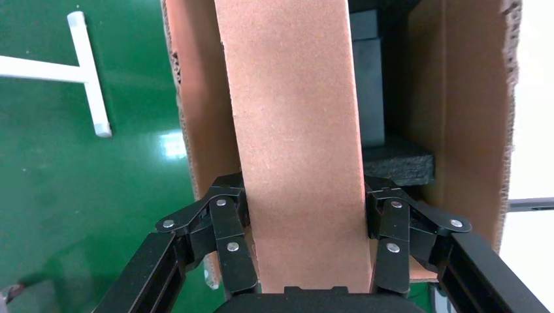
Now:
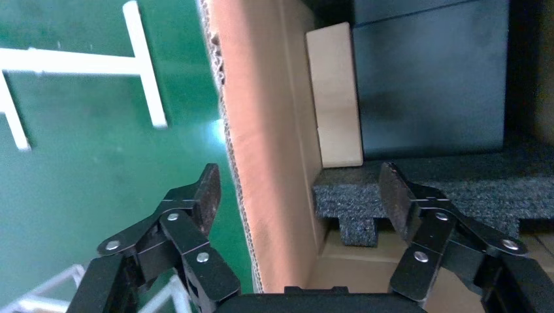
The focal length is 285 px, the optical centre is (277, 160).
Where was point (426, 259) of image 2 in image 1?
on the gripper
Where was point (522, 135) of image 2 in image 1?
[399, 137]
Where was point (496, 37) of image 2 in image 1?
[375, 66]
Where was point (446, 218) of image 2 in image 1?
on the gripper
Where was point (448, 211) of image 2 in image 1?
on the gripper
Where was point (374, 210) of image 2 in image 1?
hidden
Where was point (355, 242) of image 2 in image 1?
hidden
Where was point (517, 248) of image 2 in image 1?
on the gripper
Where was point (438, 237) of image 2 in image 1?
on the gripper
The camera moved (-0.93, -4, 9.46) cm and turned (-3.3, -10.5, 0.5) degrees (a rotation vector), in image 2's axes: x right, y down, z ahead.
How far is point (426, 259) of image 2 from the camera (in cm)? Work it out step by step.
Match in image 1: it moves with the camera, so can't triangulate
Depth by eye ≈ 8.6 cm
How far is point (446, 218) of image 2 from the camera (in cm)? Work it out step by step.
Match in image 1: it moves with the camera, so can't triangulate
Depth by eye ≈ 10.9 cm
